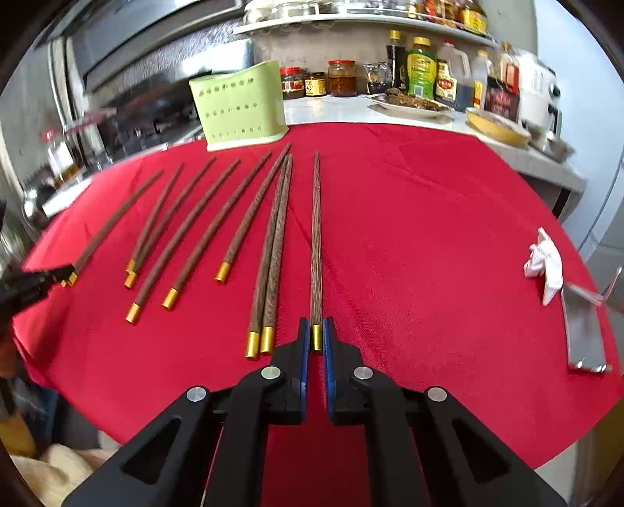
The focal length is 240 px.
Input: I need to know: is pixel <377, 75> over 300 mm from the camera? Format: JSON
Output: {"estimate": true}
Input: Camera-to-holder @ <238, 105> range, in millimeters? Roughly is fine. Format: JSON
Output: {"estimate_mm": 295}
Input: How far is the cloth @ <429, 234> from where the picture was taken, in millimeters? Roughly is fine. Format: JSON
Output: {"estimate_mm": 180}
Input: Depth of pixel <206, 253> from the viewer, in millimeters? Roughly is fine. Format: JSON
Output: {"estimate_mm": 185}
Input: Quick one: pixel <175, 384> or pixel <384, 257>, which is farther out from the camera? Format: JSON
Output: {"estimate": "pixel <384, 257>"}
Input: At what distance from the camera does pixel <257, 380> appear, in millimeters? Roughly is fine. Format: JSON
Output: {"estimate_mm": 71}
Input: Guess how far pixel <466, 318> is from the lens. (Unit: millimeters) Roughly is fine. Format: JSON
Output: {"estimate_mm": 129}
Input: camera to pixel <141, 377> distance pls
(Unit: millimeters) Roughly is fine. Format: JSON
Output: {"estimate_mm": 116}
